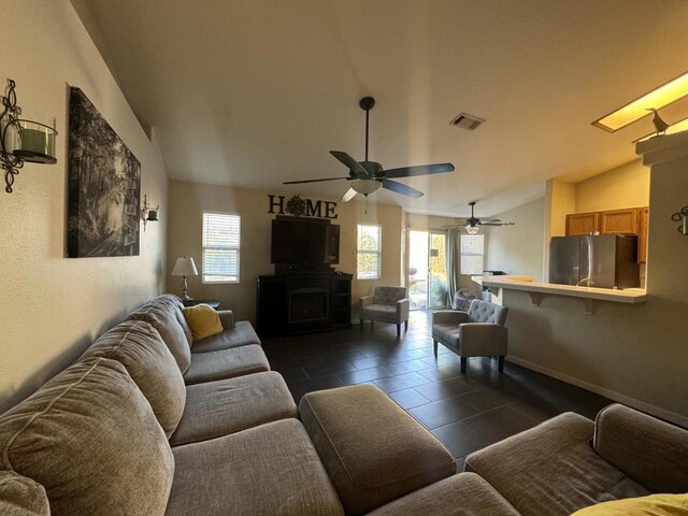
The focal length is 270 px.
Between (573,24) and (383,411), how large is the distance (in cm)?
312

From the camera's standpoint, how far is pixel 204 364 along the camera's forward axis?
2.17m

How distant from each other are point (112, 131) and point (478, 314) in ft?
13.7

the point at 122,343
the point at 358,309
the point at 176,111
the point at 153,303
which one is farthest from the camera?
the point at 358,309

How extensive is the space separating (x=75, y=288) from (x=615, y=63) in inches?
178

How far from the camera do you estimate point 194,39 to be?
2068 millimetres

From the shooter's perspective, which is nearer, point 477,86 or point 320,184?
point 477,86

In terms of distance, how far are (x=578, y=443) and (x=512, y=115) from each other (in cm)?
322

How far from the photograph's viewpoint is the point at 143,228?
2715mm

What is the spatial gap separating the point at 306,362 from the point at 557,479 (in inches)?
108

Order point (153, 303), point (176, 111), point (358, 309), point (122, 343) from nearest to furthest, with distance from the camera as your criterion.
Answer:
point (122, 343), point (153, 303), point (176, 111), point (358, 309)

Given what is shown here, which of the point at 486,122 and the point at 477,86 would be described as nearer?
the point at 477,86

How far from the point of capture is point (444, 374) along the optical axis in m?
3.16

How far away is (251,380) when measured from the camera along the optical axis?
192 cm

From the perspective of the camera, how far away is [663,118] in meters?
3.62

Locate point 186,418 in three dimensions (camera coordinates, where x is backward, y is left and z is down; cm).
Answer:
(-150, 87, 89)

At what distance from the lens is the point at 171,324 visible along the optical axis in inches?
83.8

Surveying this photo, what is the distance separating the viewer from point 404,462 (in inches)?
44.7

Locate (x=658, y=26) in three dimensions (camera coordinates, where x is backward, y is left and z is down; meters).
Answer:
(-2.18, -2.52, -1.86)

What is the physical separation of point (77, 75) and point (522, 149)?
15.5 ft

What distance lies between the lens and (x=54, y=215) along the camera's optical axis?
125 cm

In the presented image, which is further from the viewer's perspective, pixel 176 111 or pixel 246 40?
pixel 176 111

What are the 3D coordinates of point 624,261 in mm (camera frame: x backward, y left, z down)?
(-4246, -4385, 59)
